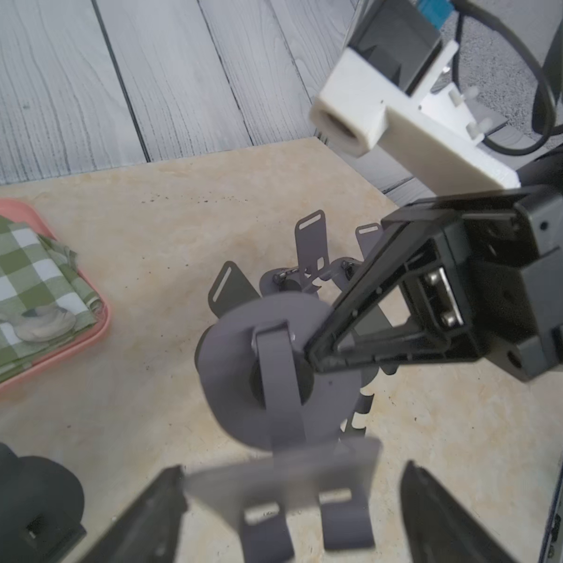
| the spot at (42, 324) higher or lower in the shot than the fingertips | higher |
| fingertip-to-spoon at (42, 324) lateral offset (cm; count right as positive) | -22.1 |
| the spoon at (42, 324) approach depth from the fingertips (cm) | 18.5 |
